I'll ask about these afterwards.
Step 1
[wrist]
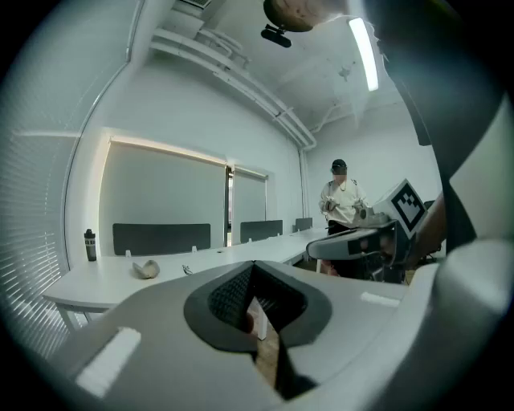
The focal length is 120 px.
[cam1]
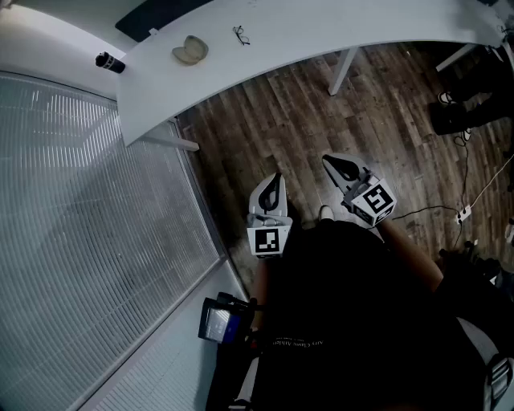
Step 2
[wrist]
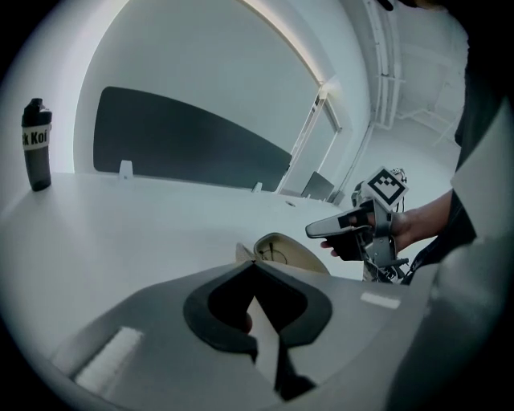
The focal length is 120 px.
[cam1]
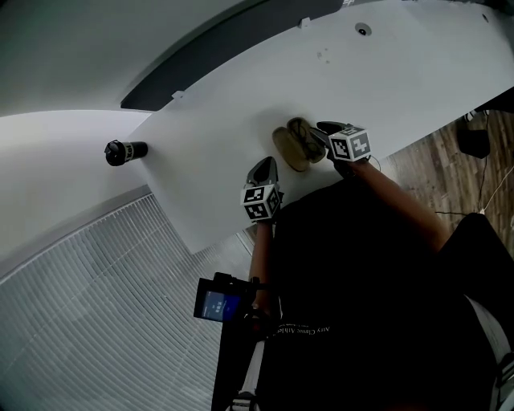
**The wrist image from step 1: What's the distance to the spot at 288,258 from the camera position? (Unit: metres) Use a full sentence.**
The distance from the camera to the spot at 288,258 is 0.84 metres.

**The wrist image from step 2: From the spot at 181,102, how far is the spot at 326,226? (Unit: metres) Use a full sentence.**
The distance from the spot at 181,102 to the spot at 326,226 is 0.46 metres.

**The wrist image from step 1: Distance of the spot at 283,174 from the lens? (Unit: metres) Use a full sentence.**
The camera depth at the spot at 283,174 is 2.13 metres.

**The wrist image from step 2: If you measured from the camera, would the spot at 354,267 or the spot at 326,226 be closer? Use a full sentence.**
When the spot at 354,267 and the spot at 326,226 are compared by distance to the camera, the closer is the spot at 326,226.

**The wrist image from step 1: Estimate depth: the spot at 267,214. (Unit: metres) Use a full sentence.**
The spot at 267,214 appears at a camera distance of 1.89 metres.

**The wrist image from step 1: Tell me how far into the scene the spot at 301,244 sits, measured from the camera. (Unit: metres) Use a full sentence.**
The spot at 301,244 sits 1.19 metres from the camera.

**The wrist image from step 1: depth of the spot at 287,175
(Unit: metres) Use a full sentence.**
The distance from the camera to the spot at 287,175 comes out to 2.19 metres.

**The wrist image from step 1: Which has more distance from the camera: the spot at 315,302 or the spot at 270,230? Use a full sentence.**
Depth comparison of the spot at 270,230 and the spot at 315,302: the farther is the spot at 270,230.

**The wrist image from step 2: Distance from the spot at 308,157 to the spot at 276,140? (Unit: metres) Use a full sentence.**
Measured point to point, the spot at 276,140 and the spot at 308,157 are 0.49 metres apart.

